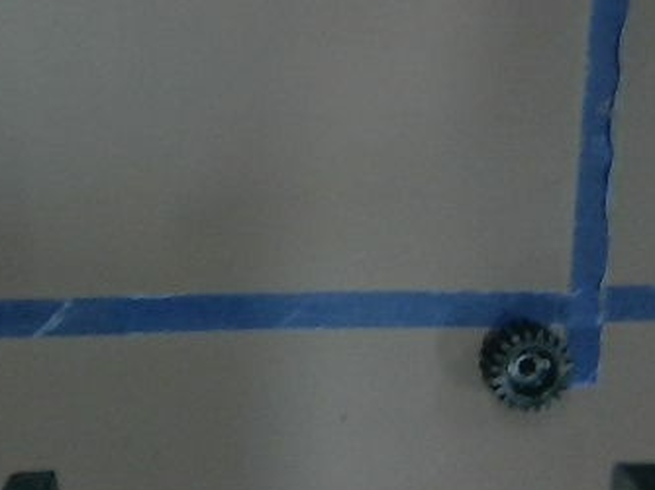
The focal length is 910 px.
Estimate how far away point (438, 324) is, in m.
0.241
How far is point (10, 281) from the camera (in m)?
0.232
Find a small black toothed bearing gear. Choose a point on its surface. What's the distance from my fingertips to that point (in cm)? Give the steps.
Where the fingertips would meet: at (328, 486), depth ≈ 16.0 cm
Small black toothed bearing gear: at (524, 357), depth ≈ 23.8 cm
Forward = object depth - fingertip depth = 23.8 - 16.0 = 7.8 cm
Right of the fingertips ≈ 5.7 cm
Down from the fingertips ≈ -0.6 cm
Straight-line distance = √(forward² + right² + down²) = √(7.8² + 5.7² + (-0.6)²) = 9.7 cm
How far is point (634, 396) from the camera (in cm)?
24.7
